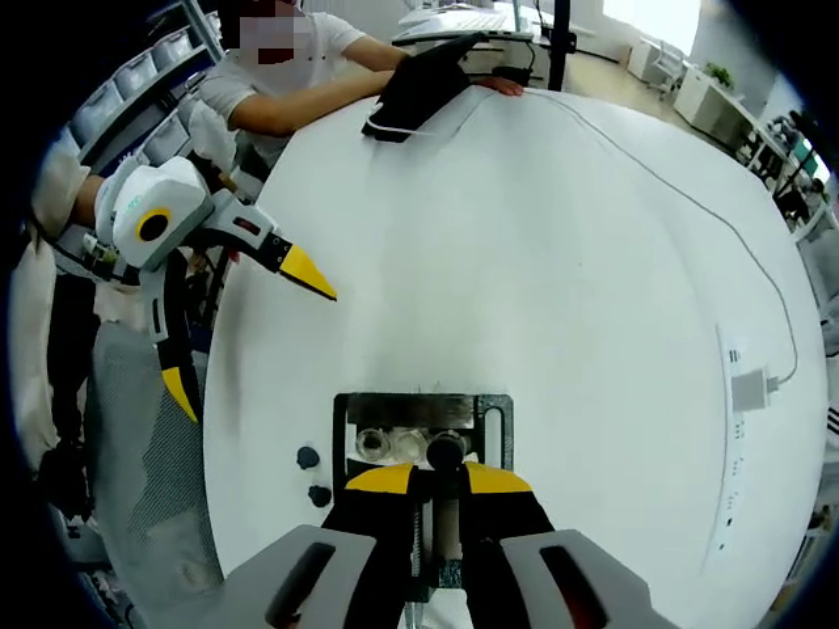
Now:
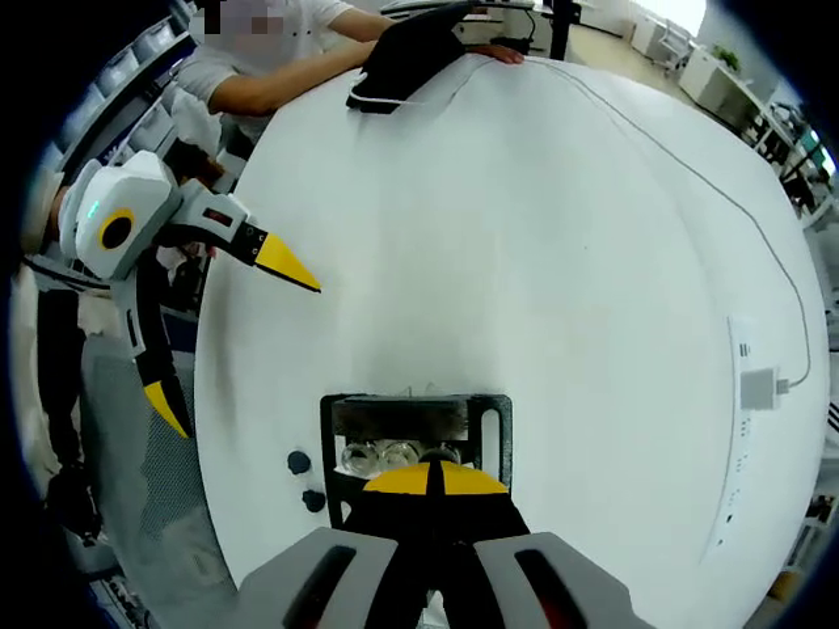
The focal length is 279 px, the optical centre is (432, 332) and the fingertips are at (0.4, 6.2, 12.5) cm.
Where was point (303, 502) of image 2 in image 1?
[309, 497]
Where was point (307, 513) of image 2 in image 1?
[312, 508]
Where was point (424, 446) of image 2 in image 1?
[432, 433]
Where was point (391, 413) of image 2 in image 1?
[405, 402]
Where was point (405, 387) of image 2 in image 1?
[415, 386]
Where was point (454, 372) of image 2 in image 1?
[458, 374]
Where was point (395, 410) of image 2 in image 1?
[408, 399]
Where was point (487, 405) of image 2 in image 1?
[489, 404]
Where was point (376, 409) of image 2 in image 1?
[390, 398]
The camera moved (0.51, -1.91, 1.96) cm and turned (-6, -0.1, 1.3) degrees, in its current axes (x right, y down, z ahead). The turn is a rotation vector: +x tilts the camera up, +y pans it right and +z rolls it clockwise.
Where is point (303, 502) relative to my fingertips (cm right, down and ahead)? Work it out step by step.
Match in image 1: (309, 497)
Lens distortion: too large to triangulate
Estimated depth ≈ 18.3 cm
Right of the camera ≈ -10.8 cm
Down from the camera ≈ 14.2 cm
Offset = (right, down, depth) - fingertips = (-10.8, 14.2, 18.3) - (0.4, 6.2, 12.5) = (-11.2, 8.0, 5.8) cm
If I closed now, would that point be between the fingertips? no
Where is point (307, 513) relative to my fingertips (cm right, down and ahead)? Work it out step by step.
Match in image 1: (312, 508)
Lens distortion: too large to triangulate
Estimated depth ≈ 18.1 cm
Right of the camera ≈ -10.5 cm
Down from the camera ≈ 15.2 cm
Offset = (right, down, depth) - fingertips = (-10.5, 15.2, 18.1) - (0.4, 6.2, 12.5) = (-10.9, 9.0, 5.6) cm
If I closed now, would that point be between the fingertips? no
